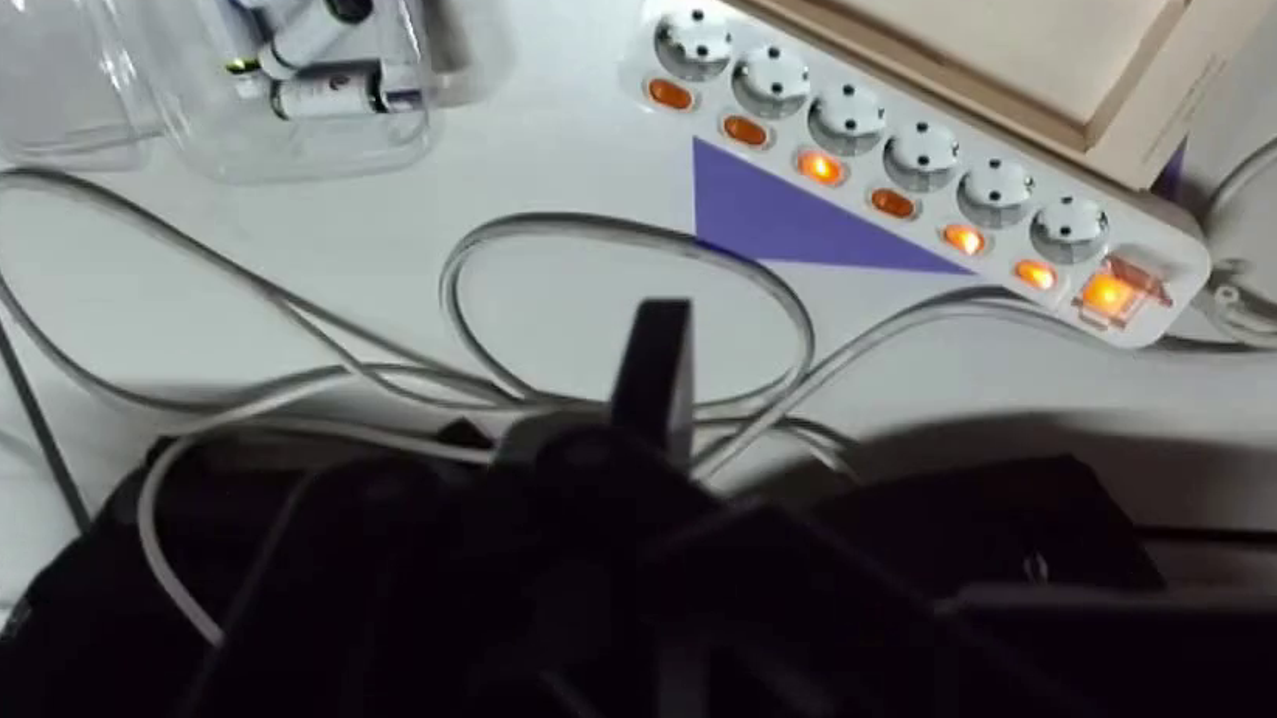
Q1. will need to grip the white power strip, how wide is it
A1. About 2.8 inches.

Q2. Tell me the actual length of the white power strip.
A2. Roughly 12.2 inches at its longest.

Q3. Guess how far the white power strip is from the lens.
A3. I'd estimate 23.0 inches.

